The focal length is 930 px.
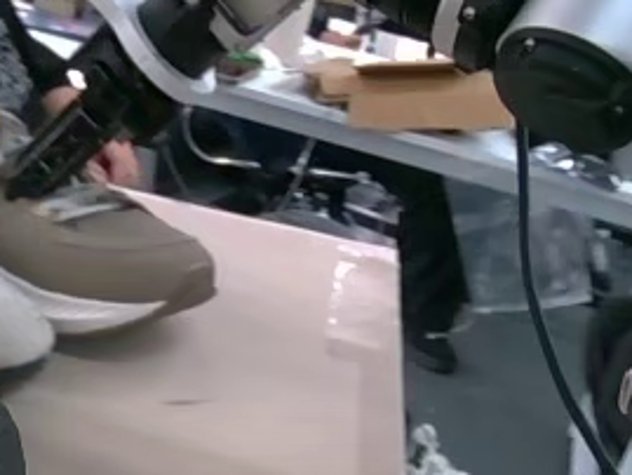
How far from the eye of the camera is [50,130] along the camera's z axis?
0.462 m

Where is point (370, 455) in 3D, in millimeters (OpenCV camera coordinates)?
(26, 101, 429)

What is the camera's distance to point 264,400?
1.504 ft

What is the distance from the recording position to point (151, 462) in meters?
0.386

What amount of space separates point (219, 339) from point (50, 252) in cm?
11.4

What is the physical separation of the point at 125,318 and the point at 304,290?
0.185 m

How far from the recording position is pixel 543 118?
1.193 ft

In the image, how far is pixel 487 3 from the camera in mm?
362

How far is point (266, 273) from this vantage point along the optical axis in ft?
2.037

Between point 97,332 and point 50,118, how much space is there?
0.109m

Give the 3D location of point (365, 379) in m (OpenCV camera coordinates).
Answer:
(0.027, 0.077, 0.501)

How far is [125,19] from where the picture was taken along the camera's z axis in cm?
43.4

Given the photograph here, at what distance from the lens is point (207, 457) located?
0.399 m

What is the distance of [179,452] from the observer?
39.9cm

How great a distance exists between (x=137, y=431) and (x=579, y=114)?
224 mm

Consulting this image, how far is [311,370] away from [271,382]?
30mm

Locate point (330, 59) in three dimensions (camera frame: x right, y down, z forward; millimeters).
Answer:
(16, -221, 1223)
